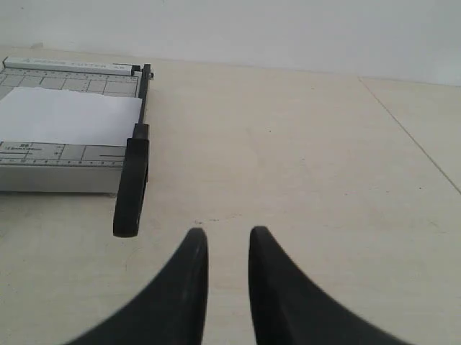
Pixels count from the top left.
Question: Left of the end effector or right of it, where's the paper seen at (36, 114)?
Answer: The answer is left.

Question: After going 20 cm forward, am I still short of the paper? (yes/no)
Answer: yes

